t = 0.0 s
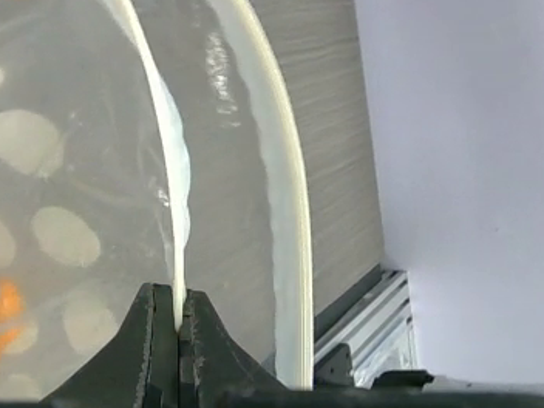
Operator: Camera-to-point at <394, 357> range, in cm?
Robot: Somewhere near 88.8 cm.
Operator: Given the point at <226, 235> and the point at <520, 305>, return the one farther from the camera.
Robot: The point at <520, 305>.
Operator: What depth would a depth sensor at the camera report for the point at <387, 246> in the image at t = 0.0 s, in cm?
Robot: Roughly 92.1 cm from the viewpoint.
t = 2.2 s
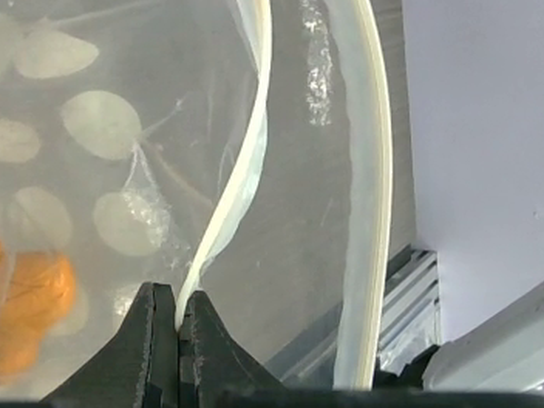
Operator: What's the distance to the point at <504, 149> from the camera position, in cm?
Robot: The point at <504, 149> sits about 81.0 cm away.
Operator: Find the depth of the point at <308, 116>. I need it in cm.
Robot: It's 59.3 cm away.
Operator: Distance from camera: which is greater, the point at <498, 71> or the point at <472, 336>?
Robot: Probably the point at <498, 71>.
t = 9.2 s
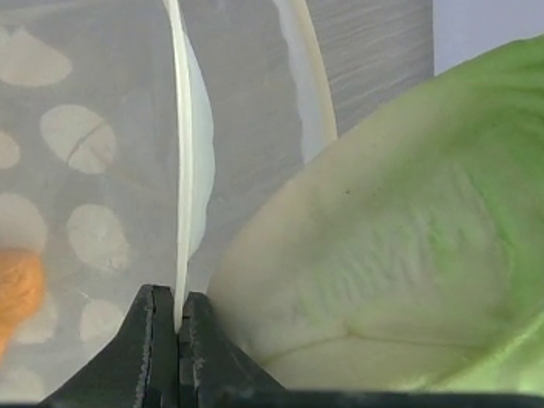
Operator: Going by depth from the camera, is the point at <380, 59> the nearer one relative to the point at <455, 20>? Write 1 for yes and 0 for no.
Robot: 1
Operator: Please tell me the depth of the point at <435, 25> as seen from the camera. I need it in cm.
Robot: It's about 80.5 cm away.
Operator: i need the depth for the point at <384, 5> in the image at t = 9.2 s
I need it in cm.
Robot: Roughly 67.6 cm from the viewpoint.
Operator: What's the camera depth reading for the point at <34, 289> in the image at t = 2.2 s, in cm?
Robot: About 23.0 cm.
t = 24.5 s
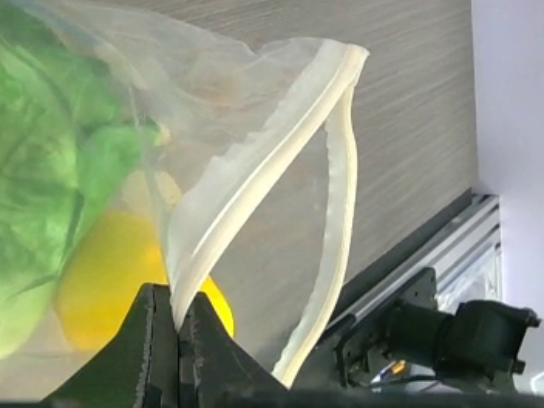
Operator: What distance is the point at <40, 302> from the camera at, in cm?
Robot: That's 21.2 cm.
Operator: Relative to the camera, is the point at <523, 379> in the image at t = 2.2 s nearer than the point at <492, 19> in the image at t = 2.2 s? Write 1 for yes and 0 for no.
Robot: 1
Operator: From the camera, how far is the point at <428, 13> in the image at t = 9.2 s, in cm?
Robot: The point at <428, 13> in the image at t = 9.2 s sits about 76.8 cm away.
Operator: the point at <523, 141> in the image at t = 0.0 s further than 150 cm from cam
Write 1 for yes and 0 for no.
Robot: 0
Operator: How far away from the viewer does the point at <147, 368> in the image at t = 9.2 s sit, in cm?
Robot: Somewhere near 8.8 cm.
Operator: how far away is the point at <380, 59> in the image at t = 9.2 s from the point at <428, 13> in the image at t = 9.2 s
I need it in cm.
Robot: Close to 13.0 cm.
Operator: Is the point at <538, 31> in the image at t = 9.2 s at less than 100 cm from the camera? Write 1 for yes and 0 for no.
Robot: 1
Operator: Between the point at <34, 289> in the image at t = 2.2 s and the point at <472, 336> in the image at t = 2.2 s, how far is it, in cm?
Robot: It comes to 40.8 cm.
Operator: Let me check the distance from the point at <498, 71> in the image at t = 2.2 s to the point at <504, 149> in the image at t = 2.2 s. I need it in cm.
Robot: roughly 9.7 cm
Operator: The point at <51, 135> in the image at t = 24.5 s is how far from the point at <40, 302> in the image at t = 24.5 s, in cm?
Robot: ~6.2 cm
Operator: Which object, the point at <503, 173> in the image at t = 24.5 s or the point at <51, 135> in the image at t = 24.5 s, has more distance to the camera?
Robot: That's the point at <503, 173> in the image at t = 24.5 s.
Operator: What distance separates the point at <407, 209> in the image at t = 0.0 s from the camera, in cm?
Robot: I'd say 88.8 cm.
